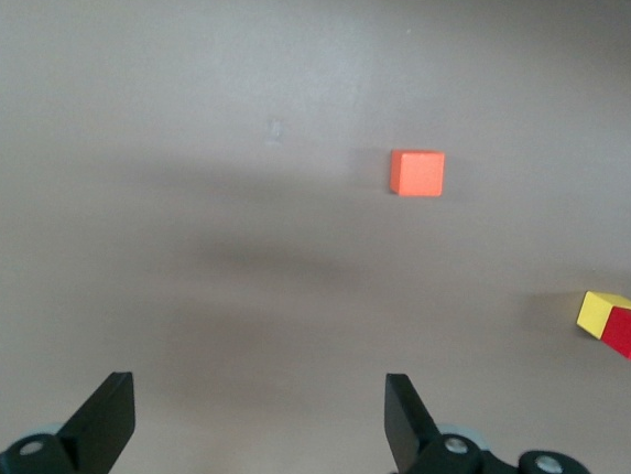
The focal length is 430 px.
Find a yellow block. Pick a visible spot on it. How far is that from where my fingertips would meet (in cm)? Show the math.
Where the fingertips would meet: at (260, 383), depth ~ 16.4 cm
Yellow block: at (598, 304), depth ~ 55.6 cm
Ahead = object depth - fingertip depth = 55.6 - 16.4 = 39.2 cm
Right of the fingertips ~ 41.9 cm
Down from the fingertips ~ 4.7 cm
Distance = sqrt(ahead**2 + right**2 + down**2) = sqrt(39.2**2 + 41.9**2 + 4.7**2) = 57.6 cm
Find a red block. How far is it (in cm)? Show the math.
Pixel: (620, 327)
Opposite edges: (618, 308), (618, 352)
Size in pixels = 352 - 308 = 44 px
Real size ~ 5.3 cm
Depth = focal length * real size / size in pixels = 430 * 5.3 / 44 = 51.8 cm
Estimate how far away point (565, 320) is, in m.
0.589
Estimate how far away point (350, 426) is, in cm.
63.0
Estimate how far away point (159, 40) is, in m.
0.502
